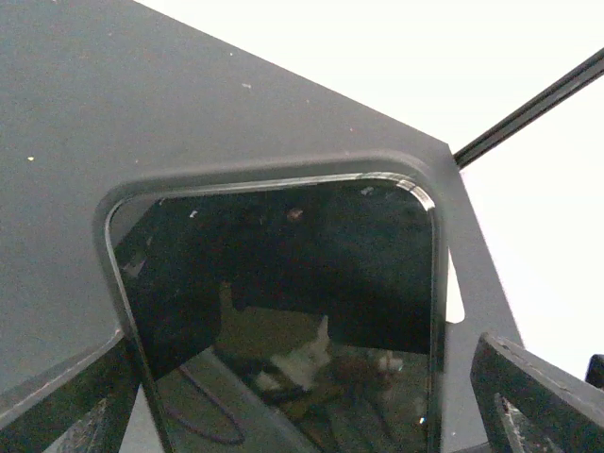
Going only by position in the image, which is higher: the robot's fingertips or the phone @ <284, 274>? The phone @ <284, 274>
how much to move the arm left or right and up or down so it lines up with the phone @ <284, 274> Left: 0.2 in / up: 1.0 in
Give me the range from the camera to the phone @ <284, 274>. 3.4 in
